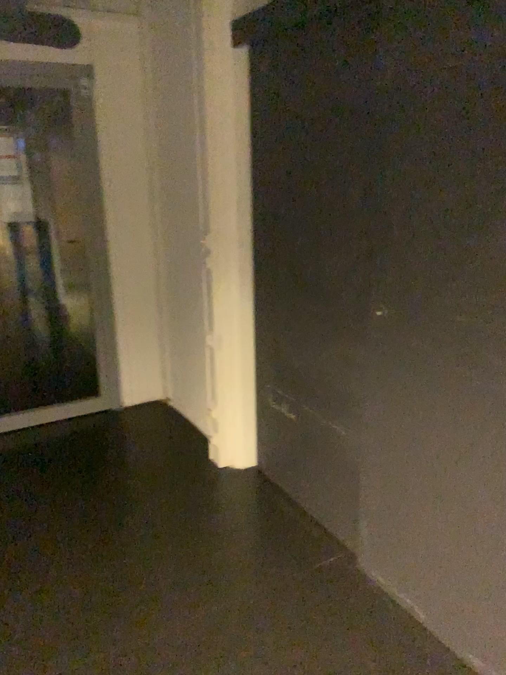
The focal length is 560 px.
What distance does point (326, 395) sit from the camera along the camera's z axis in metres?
2.27

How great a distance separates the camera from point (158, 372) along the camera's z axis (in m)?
3.81

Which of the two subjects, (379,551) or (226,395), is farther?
(226,395)

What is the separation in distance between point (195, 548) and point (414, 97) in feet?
6.11

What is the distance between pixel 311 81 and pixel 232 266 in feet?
2.99

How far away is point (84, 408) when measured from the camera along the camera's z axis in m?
3.69

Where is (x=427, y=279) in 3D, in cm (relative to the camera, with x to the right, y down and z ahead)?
(51, -15, 166)

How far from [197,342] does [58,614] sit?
1545 millimetres

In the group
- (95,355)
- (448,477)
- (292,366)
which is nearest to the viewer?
(448,477)

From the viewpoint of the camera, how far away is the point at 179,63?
2.85m

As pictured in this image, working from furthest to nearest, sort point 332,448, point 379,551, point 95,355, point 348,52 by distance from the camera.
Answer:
1. point 95,355
2. point 332,448
3. point 379,551
4. point 348,52

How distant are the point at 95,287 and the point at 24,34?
1.43m

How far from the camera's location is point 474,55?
1411 mm

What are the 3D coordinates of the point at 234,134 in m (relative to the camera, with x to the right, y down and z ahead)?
(-0.08, -0.87, 2.51)

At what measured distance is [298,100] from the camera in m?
2.14

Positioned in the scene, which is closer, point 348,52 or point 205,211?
point 348,52

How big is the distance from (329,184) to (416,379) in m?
0.78

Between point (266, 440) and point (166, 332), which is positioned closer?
point (266, 440)

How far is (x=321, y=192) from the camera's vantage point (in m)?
2.10

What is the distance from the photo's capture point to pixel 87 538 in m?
2.41

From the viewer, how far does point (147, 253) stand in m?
3.56

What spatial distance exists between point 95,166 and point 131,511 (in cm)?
198

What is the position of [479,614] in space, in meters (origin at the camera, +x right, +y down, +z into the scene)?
(0.67, 0.84, 1.67)
